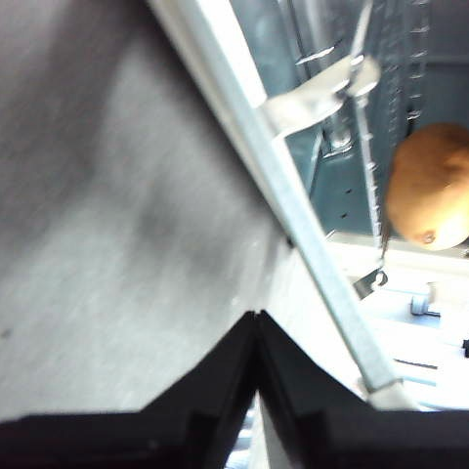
Measure how far the potato sits above or below the gripper's centerline in the wrist view.

Up 7 millimeters

Looking at the gripper, is the potato off to its left or its right?

Right

Tell me the along-axis distance from the gripper's tips to the potato.

146 millimeters

